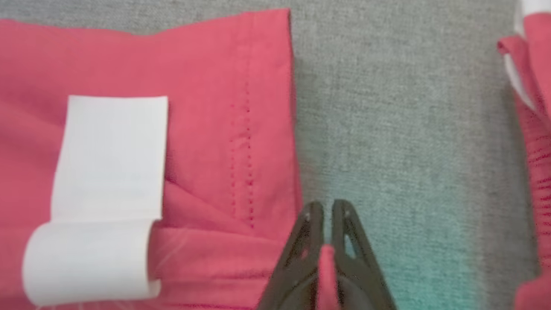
**Find the depth of the white label. Use cm.**
Roughly 9.1 cm.

**For my lab report, what is the width of the white label (cm)?**
Somewhere near 2.7 cm.

